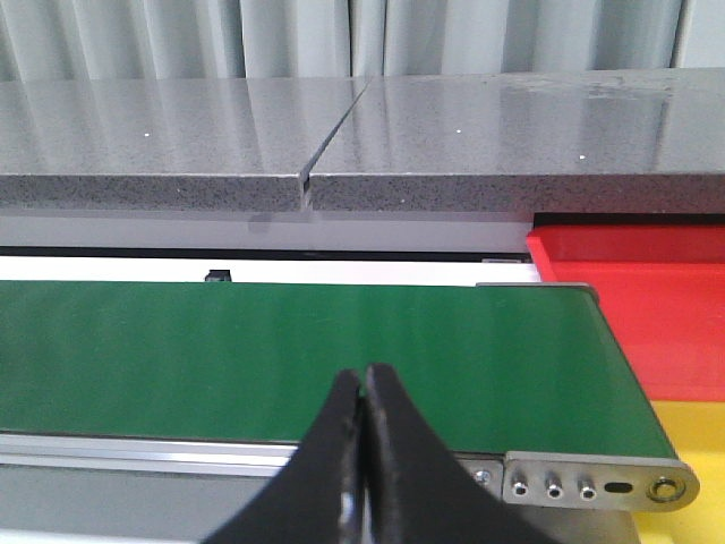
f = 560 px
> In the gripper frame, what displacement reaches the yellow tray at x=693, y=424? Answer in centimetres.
19.3 right, then 13.6 down, then 18.0 forward
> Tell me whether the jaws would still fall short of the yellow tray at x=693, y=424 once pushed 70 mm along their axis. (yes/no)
yes
